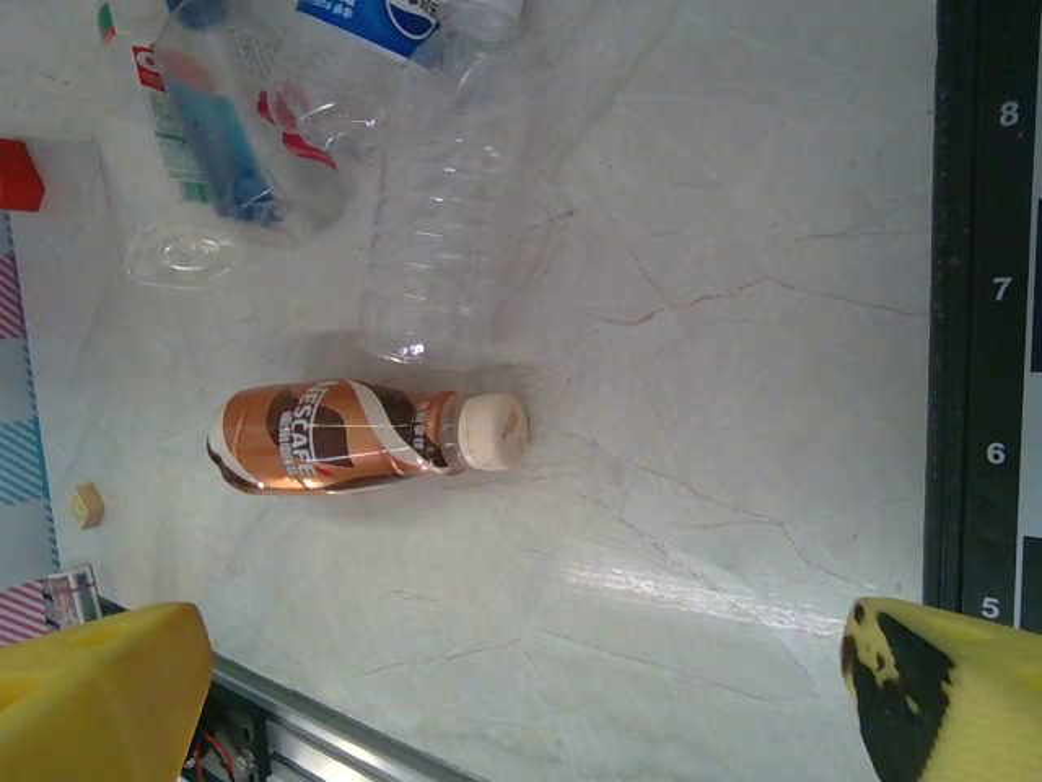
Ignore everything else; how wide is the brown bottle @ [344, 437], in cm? I'd say 4.7 centimetres.
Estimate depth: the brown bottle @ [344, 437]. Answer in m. Maybe 0.283 metres.
